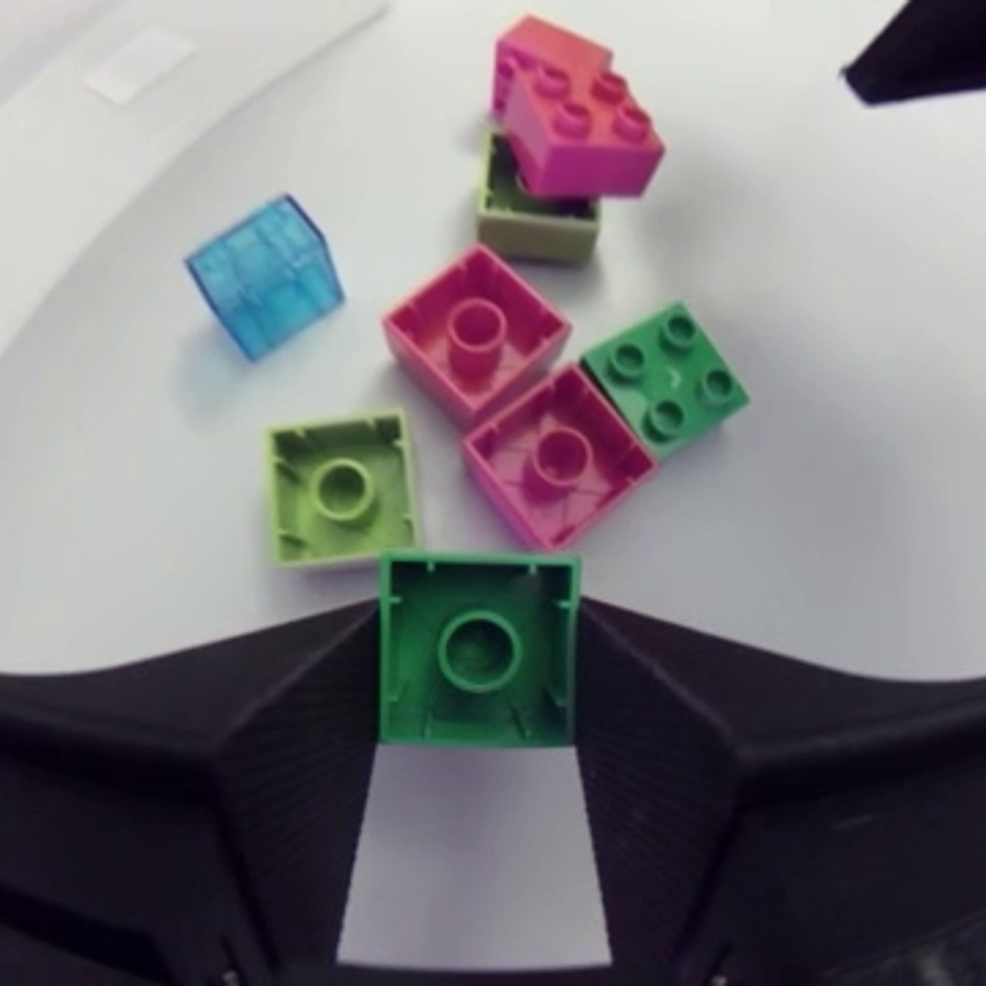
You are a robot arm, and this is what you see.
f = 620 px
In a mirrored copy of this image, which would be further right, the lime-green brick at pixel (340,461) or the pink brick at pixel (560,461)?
The lime-green brick
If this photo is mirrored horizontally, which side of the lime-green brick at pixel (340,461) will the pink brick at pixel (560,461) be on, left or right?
Left
